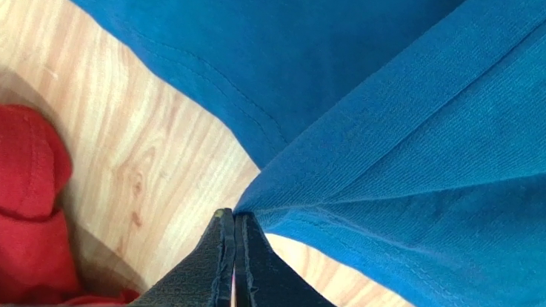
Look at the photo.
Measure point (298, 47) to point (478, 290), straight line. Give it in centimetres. 11.2 cm.
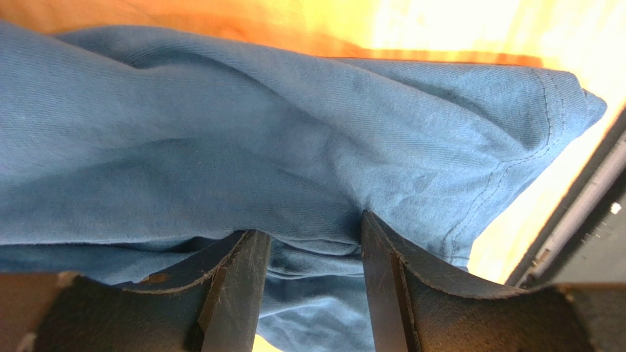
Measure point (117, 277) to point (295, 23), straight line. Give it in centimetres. 12.3 cm.
